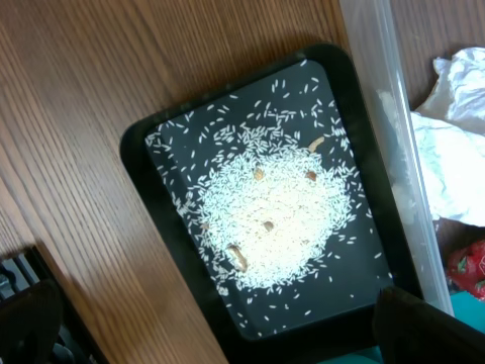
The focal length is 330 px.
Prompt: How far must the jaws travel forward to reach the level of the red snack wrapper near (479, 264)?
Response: About 14.9 centimeters

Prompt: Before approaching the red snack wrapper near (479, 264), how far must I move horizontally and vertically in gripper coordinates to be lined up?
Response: 22.2 centimeters right, then 11.6 centimeters down

